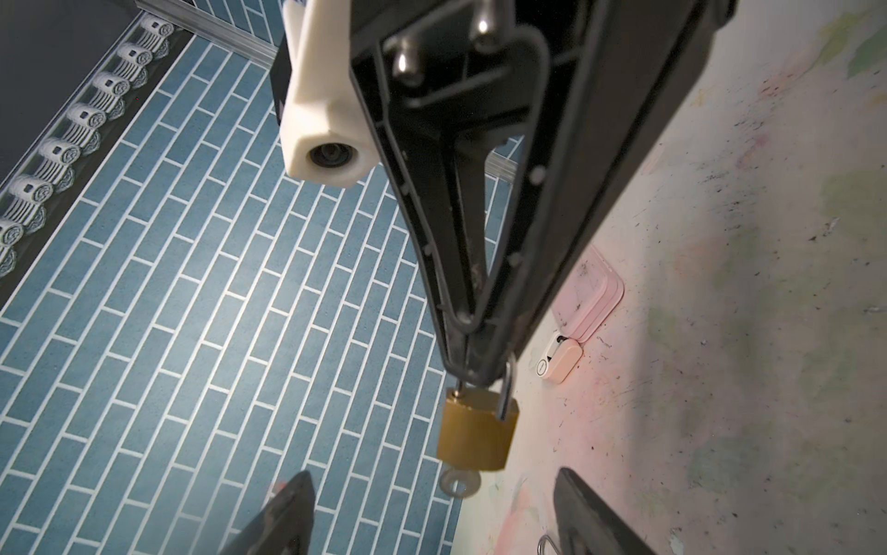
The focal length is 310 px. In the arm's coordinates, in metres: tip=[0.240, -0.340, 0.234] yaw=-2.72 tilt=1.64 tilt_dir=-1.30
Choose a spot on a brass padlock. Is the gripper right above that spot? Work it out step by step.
Brass padlock: at (477, 435)
Going straight down, the gripper lands: below the image
Gap right in the image ≈ 0.024 m
Gap up in the image ≈ -0.004 m
Image right, in the arm's axes = (cos(yaw), sin(yaw)) = (cos(-2.72), sin(-2.72)) = (-0.912, -0.409)
Image up, in the arm's axes = (-sin(yaw), cos(yaw)) = (0.409, -0.912)
Move = gap right × image right + gap up × image up = 0.024 × (-0.912, -0.409) + (-0.004) × (0.409, -0.912) = (-0.024, -0.006) m
Target = tip + move = (0.240, -0.340) + (-0.024, -0.006) = (0.216, -0.346) m
Length of the move = √((-0.024)² + (-0.006)²) = 0.025 m
Lined up (within 0.02 m)? 0.025 ≥ 0.02, so no
